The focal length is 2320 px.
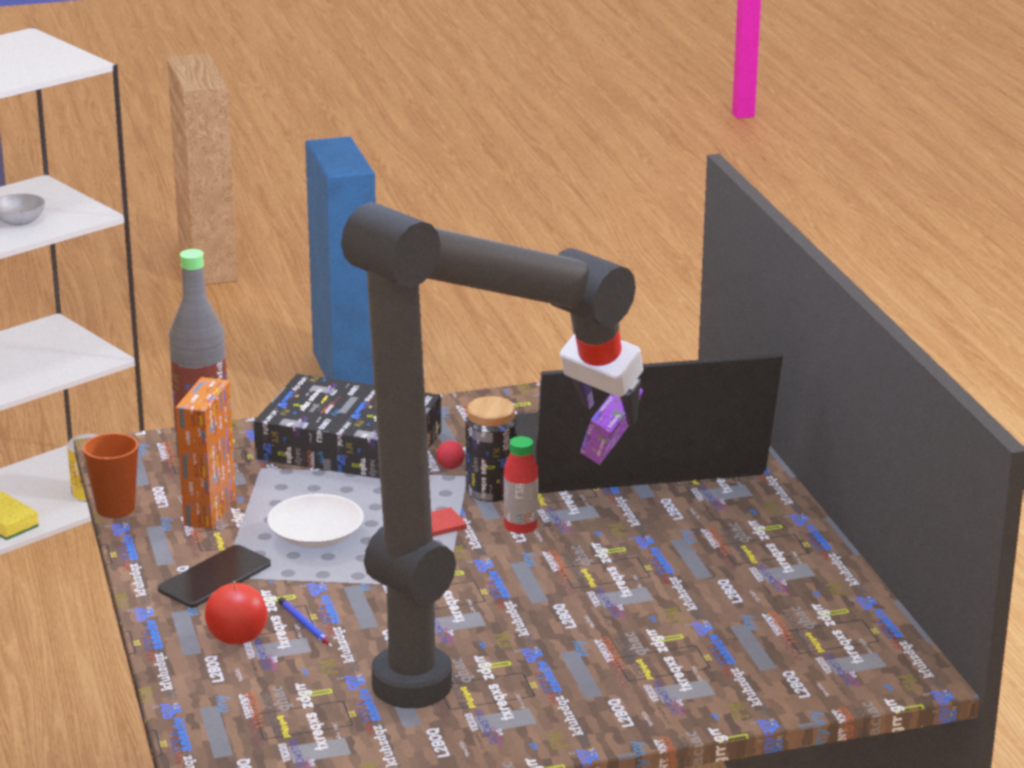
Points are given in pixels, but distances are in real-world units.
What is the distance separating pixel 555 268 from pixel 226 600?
0.580 meters

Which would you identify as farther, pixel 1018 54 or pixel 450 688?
pixel 1018 54

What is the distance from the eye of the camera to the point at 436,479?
10.442ft

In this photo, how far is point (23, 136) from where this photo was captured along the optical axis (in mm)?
6160

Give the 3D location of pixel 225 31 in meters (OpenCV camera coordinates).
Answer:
(-0.862, -1.060, 6.980)

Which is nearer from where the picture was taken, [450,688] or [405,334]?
[405,334]

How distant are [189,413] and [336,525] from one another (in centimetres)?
24.7

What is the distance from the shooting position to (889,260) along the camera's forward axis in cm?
543.7

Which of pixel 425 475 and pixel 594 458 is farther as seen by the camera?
pixel 594 458

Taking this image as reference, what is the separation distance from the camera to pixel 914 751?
2.916 meters

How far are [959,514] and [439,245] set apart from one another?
28.08 inches

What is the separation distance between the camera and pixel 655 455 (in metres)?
3.142

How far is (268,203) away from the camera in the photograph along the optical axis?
5741 millimetres

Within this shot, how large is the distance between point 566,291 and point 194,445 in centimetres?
64.5

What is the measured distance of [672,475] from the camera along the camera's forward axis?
10.403 feet

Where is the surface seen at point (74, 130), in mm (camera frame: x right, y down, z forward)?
(-1169, -677, 6203)

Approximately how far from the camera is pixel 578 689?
272.6cm

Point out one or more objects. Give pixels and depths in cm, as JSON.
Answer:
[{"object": "pen", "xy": [303, 621], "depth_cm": 284.2}]
